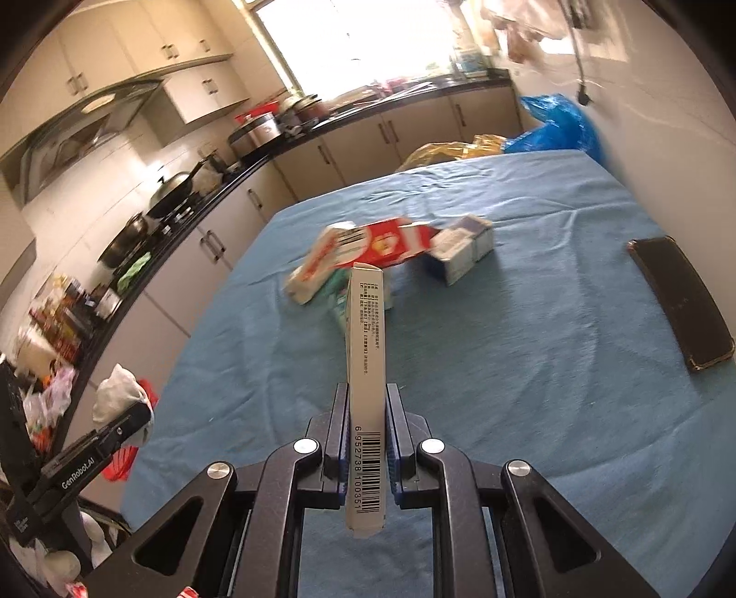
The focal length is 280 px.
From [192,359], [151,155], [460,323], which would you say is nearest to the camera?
[460,323]

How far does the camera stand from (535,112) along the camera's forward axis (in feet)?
1.837

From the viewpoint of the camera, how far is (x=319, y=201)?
1.849 ft

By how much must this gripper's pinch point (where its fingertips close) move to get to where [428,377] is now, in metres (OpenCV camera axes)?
(0.051, 0.010, 0.085)

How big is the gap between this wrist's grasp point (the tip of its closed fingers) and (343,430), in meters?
0.043

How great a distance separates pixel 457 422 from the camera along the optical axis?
18.1cm

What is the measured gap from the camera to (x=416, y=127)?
1189 mm

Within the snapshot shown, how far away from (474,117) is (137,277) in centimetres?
165.4

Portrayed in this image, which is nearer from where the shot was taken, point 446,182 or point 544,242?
point 544,242

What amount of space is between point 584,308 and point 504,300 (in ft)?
0.253

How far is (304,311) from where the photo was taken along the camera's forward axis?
1.085 ft

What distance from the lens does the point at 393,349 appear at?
0.246 m

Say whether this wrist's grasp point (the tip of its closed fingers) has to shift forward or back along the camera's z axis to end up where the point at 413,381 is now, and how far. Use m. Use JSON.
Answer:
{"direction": "forward", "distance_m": 0.088}

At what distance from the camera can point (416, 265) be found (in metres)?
0.307

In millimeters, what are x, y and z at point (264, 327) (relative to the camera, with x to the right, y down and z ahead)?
(-123, 12, 341)

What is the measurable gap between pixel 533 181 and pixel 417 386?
0.358 m

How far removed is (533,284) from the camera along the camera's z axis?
8.92 inches

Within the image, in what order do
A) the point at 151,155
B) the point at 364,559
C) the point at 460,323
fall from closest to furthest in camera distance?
the point at 364,559
the point at 460,323
the point at 151,155

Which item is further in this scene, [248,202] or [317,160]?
[317,160]

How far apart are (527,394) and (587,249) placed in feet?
0.596

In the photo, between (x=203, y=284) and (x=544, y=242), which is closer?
(x=544, y=242)

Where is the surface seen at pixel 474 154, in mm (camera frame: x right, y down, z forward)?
(322, -472, 671)

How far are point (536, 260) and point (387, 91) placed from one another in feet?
5.832

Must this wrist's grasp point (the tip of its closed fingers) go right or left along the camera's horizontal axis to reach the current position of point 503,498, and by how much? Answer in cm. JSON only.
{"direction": "right", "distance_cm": 3.6}

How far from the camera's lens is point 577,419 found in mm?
141

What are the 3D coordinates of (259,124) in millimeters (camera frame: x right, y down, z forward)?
(-619, -1157, 1318)

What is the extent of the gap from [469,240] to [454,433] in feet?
0.574
